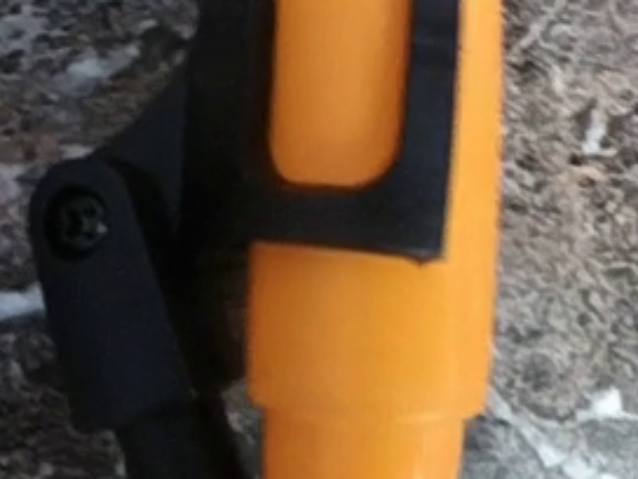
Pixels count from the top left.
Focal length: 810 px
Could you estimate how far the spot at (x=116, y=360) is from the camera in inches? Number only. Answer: 4.0
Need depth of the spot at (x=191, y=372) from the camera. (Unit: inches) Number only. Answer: 3.9
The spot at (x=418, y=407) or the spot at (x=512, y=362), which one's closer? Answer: spot at (x=418, y=407)
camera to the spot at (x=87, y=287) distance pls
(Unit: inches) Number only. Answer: 4.0
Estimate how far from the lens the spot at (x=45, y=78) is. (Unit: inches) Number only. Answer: 4.8
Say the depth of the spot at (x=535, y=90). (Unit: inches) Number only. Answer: 5.9
